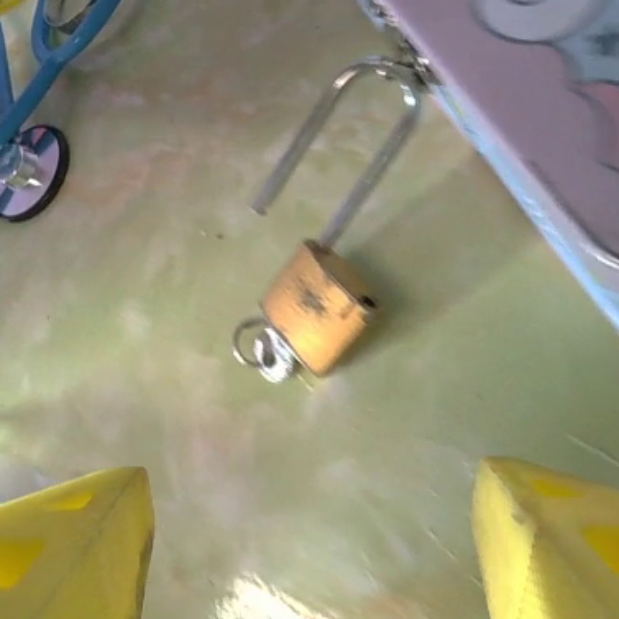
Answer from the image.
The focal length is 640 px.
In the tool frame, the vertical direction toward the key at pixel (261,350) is down.
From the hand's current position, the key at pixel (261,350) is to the left.
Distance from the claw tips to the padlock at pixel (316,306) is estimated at 3.4 inches.
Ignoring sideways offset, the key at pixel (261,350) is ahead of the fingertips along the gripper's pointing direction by 3.8 inches.
